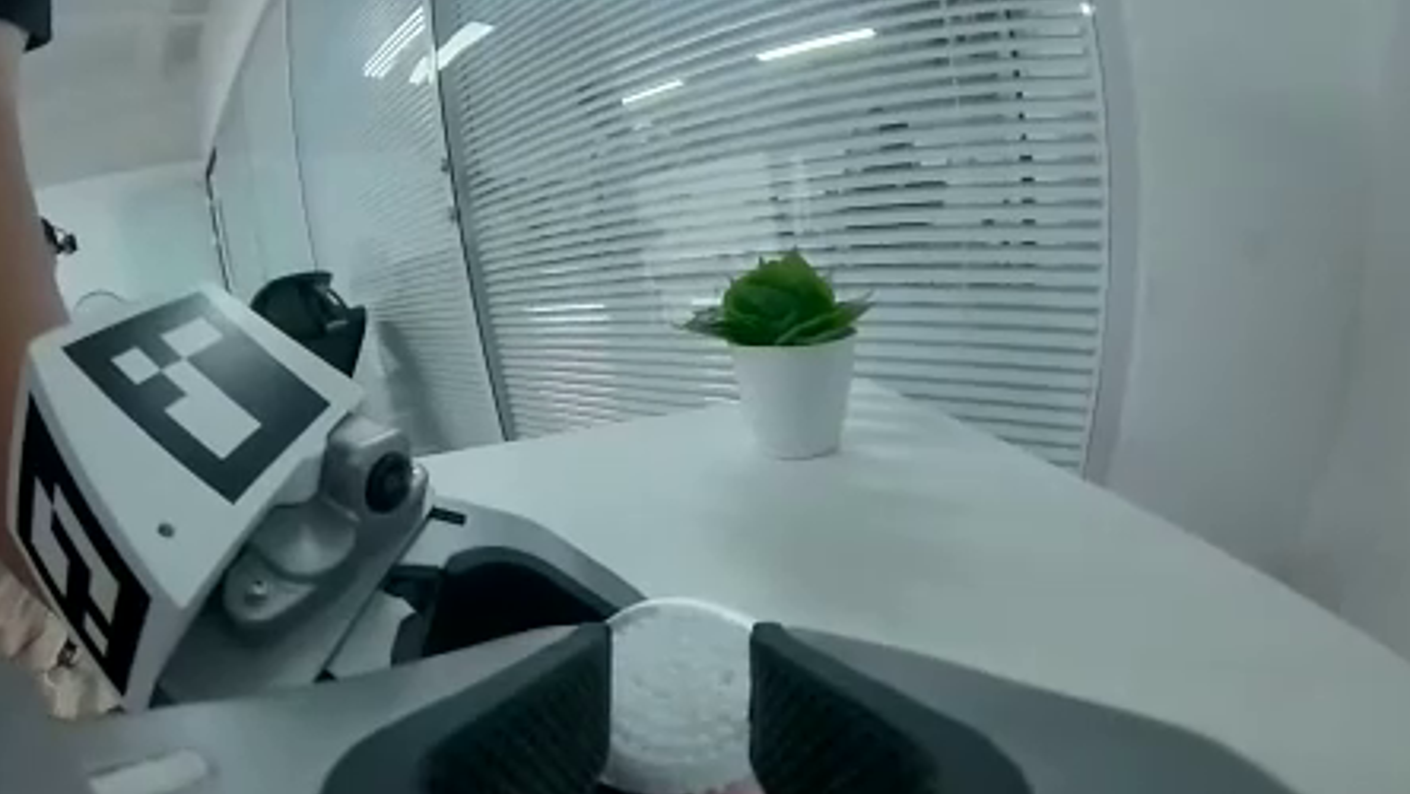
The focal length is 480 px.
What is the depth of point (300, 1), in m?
1.279
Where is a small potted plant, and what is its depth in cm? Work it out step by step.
Location: (782, 319)
Opposite edges: (741, 392), (866, 310)
Size in pixels = sqrt((866 - 741)**2 + (392 - 310)**2) = 149 px
Physical size ~ 11.6 cm
Distance from the camera = focal length * physical size / size in pixels = 480 * 11.6 / 149 = 37.4 cm
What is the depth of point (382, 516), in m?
0.121
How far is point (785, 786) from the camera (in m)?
0.081
